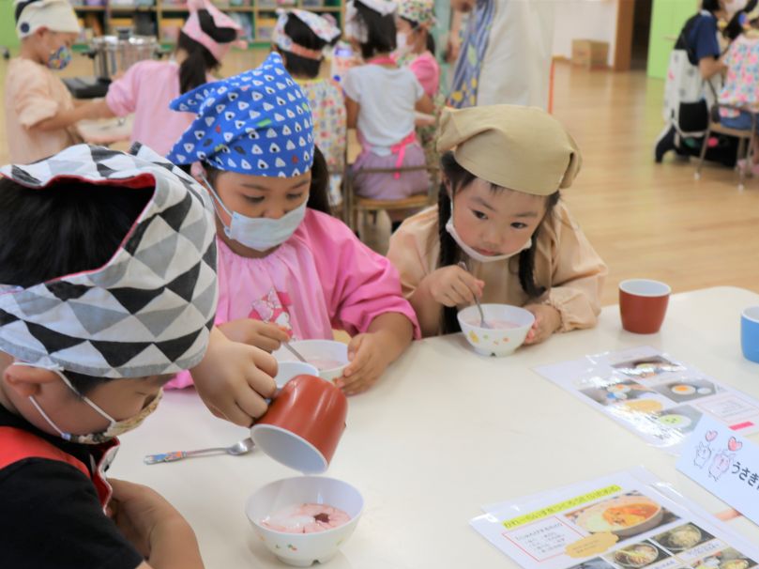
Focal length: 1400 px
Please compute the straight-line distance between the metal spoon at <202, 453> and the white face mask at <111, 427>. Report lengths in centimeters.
Roughly 27.4 cm
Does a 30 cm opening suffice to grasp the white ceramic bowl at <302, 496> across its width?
Yes
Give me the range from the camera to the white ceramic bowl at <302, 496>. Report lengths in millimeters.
Roughly 1515 mm
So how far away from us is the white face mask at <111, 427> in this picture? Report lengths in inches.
Roughly 54.0 in
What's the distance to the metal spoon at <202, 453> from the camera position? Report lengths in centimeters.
Roughly 163.7 cm
